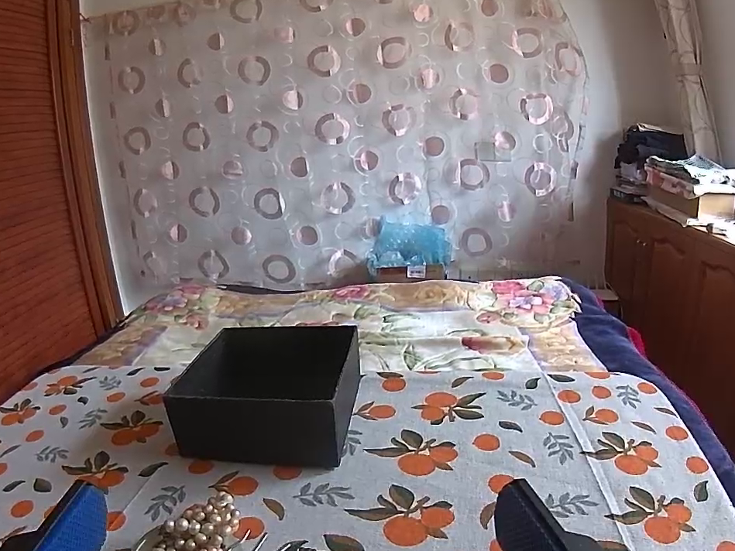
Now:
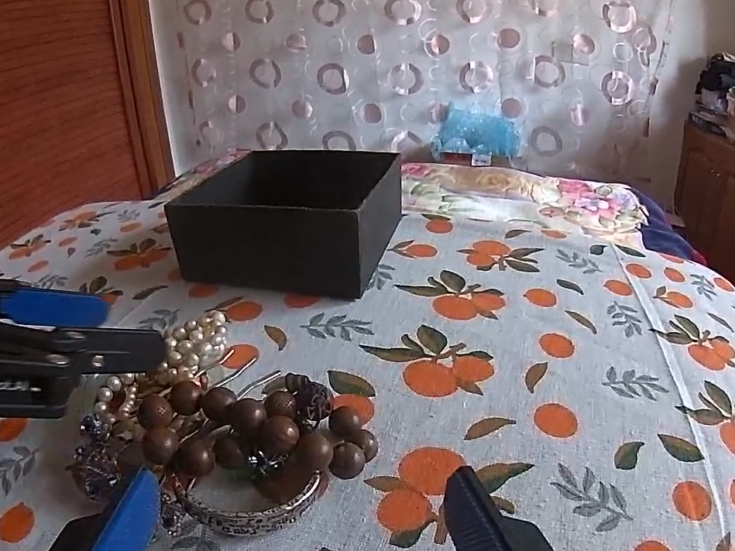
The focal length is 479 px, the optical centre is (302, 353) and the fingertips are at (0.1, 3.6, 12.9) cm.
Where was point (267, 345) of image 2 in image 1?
[268, 516]
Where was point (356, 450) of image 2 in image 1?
out of view
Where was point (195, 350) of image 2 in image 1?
[218, 532]
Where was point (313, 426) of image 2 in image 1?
out of view
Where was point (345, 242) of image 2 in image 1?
[324, 426]
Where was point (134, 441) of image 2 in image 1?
out of view
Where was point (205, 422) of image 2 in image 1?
out of view
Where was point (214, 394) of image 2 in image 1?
out of view
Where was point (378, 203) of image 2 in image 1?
[344, 382]
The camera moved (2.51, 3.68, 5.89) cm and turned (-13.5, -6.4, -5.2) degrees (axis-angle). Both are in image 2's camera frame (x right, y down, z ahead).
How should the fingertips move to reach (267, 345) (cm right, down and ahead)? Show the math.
Same point in image 1: (268, 516)
Lens distortion: too large to triangulate
Estimated depth ≈ 25.4 cm
Right of the camera = (x − centre x) × depth / focal length = (267 − 302) × 25.4 / 479 = -1.9 cm
Down from the camera = (y − centre y) × depth / focal length = (345 − 353) × 25.4 / 479 = -0.4 cm
From the fingertips = (right, down, depth) − fingertips = (-1.9, -0.4, 25.4) − (0.1, 3.6, 12.9) = (-2.0, -4.0, 12.5) cm
Is that point where the fingertips would close? no
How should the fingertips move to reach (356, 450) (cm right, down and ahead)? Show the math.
Same point in image 1: out of view, so can't triangulate
Estimated depth ≈ 17.3 cm
Right of the camera = (x − centre x) × depth / focal length = (356 − 302) × 17.3 / 479 = 2.0 cm
Down from the camera = (y − centre y) × depth / focal length = (450 − 353) × 17.3 / 479 = 3.5 cm
From the fingertips = (right, down, depth) − fingertips = (2.0, 3.5, 17.3) − (0.1, 3.6, 12.9) = (1.9, -0.1, 4.4) cm
Is that point where the fingertips would close? no
